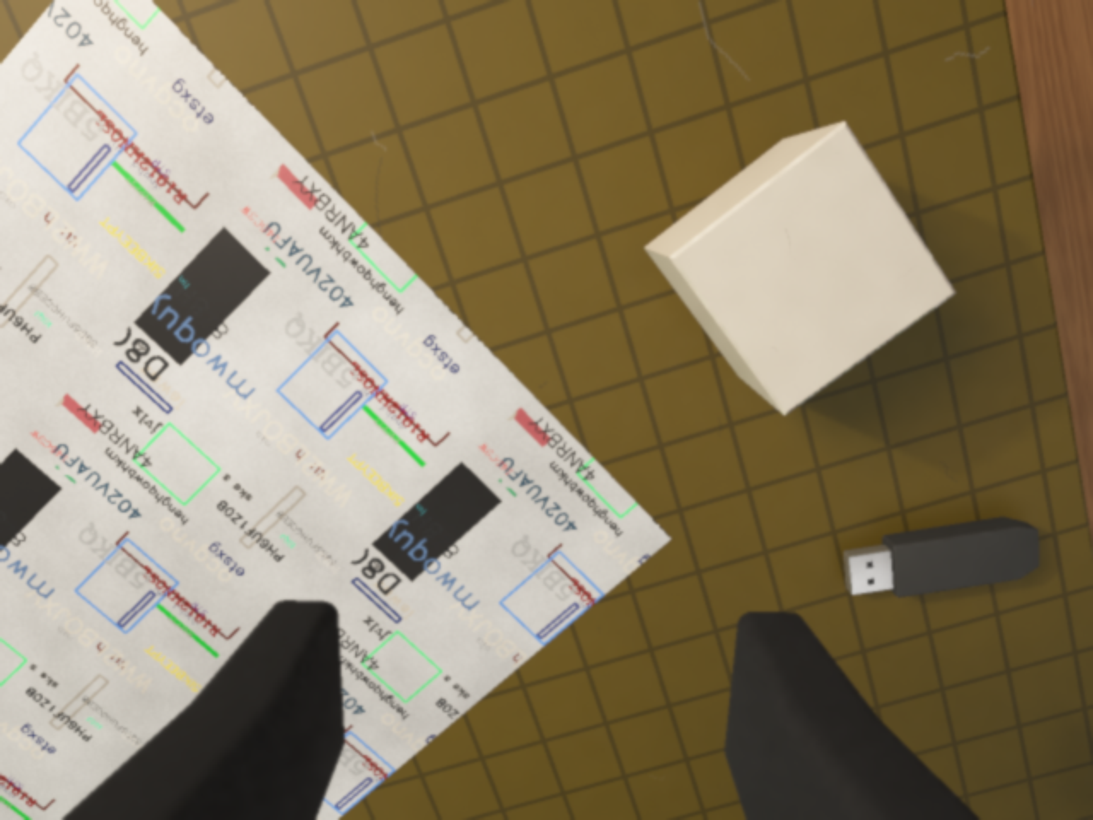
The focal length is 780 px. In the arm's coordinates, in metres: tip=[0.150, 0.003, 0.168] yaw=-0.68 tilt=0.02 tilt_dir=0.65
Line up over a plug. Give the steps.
Plug: at (945, 557)
Going straight down, the gripper lands at: (540, 427)
Gap right in the image ≈ 0.114 m
Gap up in the image ≈ -0.033 m
Image right, in the arm's axes = (cos(yaw), sin(yaw)) = (cos(-0.68), sin(-0.68)) = (0.778, -0.629)
Image up, in the arm's axes = (-sin(yaw), cos(yaw)) = (0.629, 0.778)
Move = gap right * image right + gap up * image up = 0.114 * (0.778, -0.629) + (-0.033) * (0.629, 0.778) = (0.068, -0.097) m
Goal = tip + move = (0.150, 0.003) + (0.068, -0.097) = (0.218, -0.094) m
Length of the move = sqrt(0.068^2 + (-0.097)^2) = 0.118 m
Lined up before moving (within 0.02 m)? 0.118 >= 0.02, so no
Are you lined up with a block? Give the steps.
Block: at (801, 265)
Going straight down, the gripper lands at: (540, 427)
Gap right in the image ≈ 0.054 m
Gap up in the image ≈ 0.049 m
Image right, in the arm's axes = (cos(yaw), sin(yaw)) = (cos(-0.68), sin(-0.68)) = (0.778, -0.629)
Image up, in the arm's axes = (-sin(yaw), cos(yaw)) = (0.629, 0.778)
Move = gap right * image right + gap up * image up = 0.054 * (0.778, -0.629) + 0.049 * (0.629, 0.778) = (0.073, 0.004) m
Goal = tip + move = (0.150, 0.003) + (0.073, 0.004) = (0.223, 0.007) m
Length of the move = sqrt(0.073^2 + 0.004^2) = 0.073 m
Lined up (within 0.02 m)? 0.073 >= 0.02, so no
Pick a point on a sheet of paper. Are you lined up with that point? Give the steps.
Sheet of paper: at (245, 429)
Going straight down, the gripper lands at: (540, 427)
Gap right in the image ≈ -0.082 m
Gap up in the image ≈ -0.002 m
Image right, in the arm's axes = (cos(yaw), sin(yaw)) = (cos(-0.68), sin(-0.68)) = (0.778, -0.629)
Image up, in the arm's axes = (-sin(yaw), cos(yaw)) = (0.629, 0.778)
Move = gap right * image right + gap up * image up = -0.082 * (0.778, -0.629) + (-0.002) * (0.629, 0.778) = (-0.065, 0.050) m
Goal = tip + move = (0.150, 0.003) + (-0.065, 0.050) = (0.085, 0.053) m
Length of the move = sqrt((-0.065)^2 + 0.050^2) = 0.082 m
Lined up (within 0.02 m)? 0.082 >= 0.02, so no
